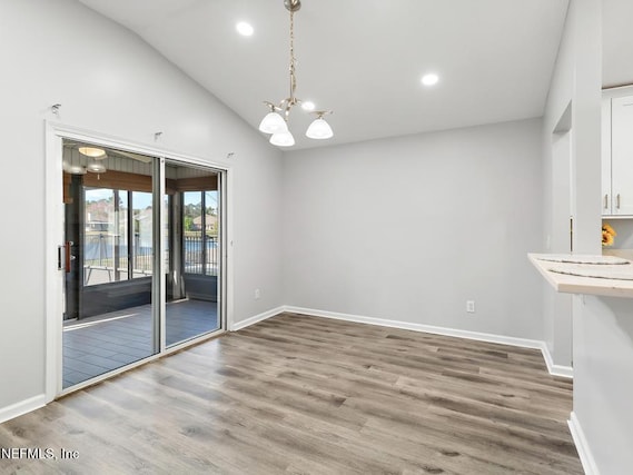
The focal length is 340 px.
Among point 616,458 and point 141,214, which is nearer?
point 616,458

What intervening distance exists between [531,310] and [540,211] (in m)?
1.10

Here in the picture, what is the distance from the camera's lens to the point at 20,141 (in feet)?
7.94

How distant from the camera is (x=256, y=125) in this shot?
4595mm

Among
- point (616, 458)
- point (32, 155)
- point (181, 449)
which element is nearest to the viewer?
point (616, 458)

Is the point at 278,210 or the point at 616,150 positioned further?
the point at 278,210

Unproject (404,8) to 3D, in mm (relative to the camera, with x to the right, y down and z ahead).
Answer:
(656, -1715, 2566)

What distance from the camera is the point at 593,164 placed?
196 cm

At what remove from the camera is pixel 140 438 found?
214 centimetres

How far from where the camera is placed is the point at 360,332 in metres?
4.38

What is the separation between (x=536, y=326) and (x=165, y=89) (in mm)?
4728

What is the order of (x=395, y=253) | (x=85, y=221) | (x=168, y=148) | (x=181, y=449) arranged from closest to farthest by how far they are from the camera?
(x=181, y=449) < (x=85, y=221) < (x=168, y=148) < (x=395, y=253)

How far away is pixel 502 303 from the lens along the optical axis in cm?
396

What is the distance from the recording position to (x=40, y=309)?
2555mm

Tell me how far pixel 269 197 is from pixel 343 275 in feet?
5.23

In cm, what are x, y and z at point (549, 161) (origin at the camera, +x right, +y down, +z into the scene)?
(220, -72, 327)

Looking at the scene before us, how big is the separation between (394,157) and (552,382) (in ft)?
9.70

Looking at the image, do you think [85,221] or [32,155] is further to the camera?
[85,221]

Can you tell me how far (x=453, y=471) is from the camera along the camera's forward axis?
1.89m

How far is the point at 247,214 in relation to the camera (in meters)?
4.66

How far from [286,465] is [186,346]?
2.26m

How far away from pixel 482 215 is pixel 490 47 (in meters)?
1.85

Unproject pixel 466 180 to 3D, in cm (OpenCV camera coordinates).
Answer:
(179, -68, 412)
